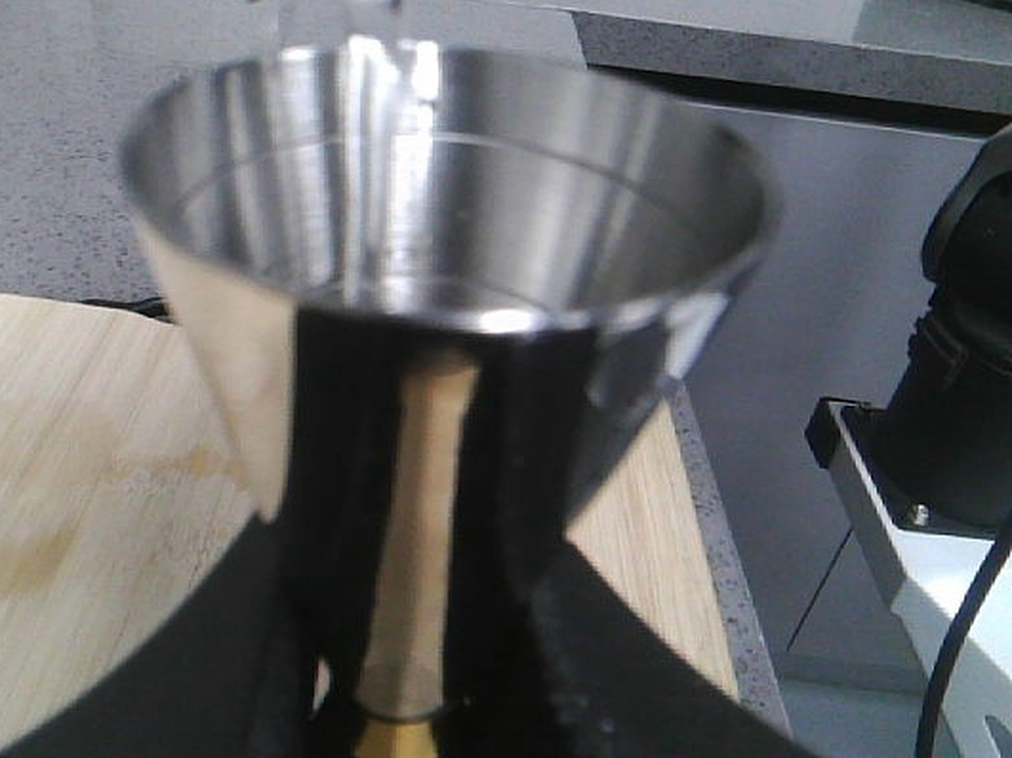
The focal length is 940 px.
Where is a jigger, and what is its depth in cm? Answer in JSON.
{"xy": [443, 263], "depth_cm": 12.0}
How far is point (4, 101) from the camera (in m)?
0.477
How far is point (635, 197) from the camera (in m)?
0.105
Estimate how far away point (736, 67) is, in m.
0.743
